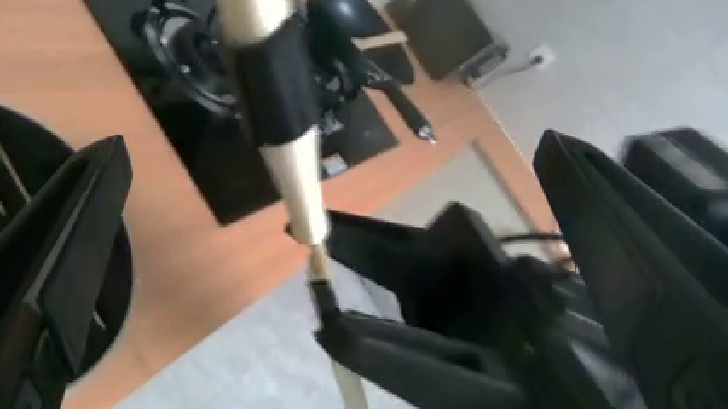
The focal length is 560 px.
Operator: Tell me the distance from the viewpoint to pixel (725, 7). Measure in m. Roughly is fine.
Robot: I'd say 1.65m.
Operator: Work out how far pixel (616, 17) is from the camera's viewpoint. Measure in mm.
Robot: It's 1738mm away.
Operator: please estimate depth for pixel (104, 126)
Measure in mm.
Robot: Pixel (104, 126) sits about 586mm away.
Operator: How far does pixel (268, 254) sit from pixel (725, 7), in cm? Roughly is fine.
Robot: Roughly 159cm.
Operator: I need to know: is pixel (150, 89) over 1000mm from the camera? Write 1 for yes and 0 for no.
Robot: 0
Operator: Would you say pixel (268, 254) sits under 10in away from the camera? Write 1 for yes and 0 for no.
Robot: 0
